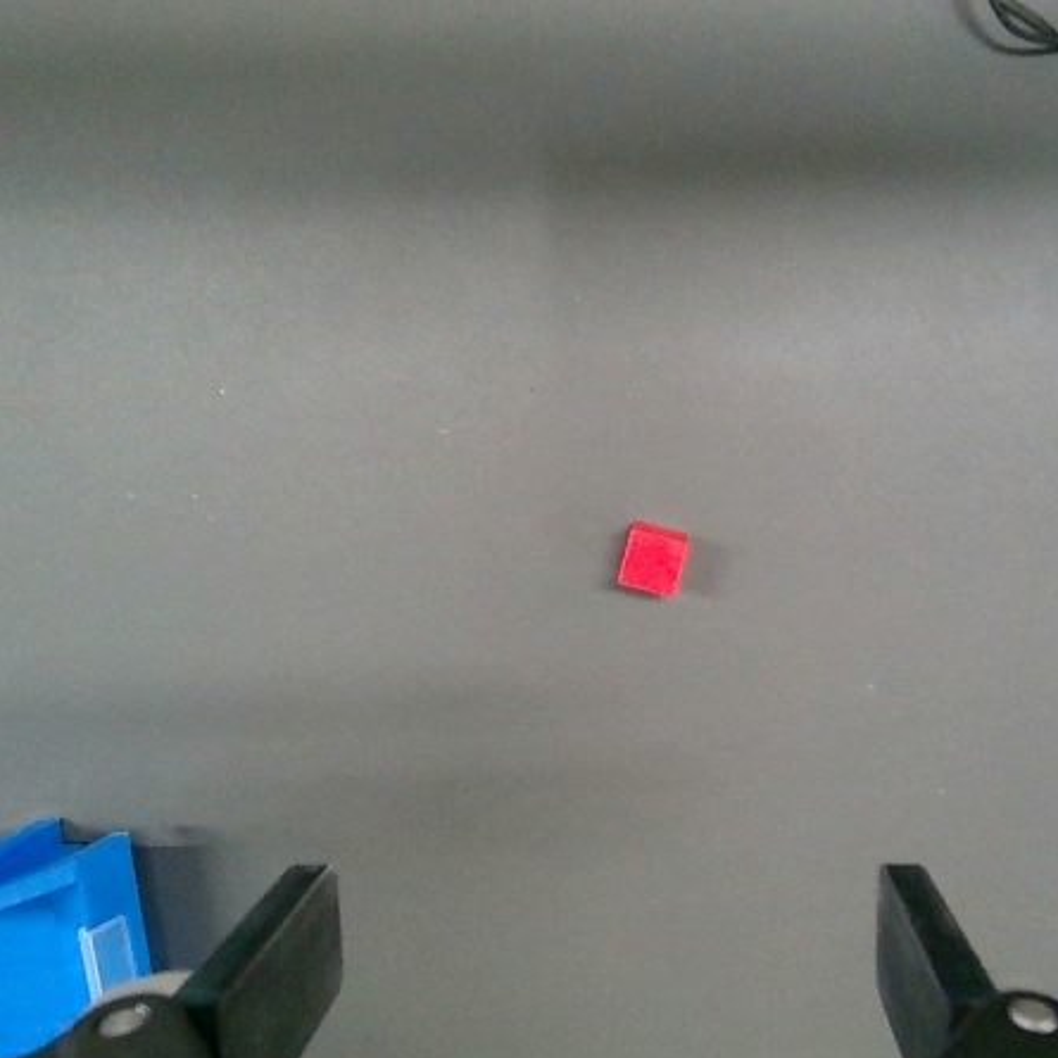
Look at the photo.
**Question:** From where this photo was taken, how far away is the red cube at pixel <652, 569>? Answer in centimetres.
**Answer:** Roughly 59 cm.

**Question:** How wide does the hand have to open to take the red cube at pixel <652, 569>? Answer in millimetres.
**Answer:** Roughly 39 mm.

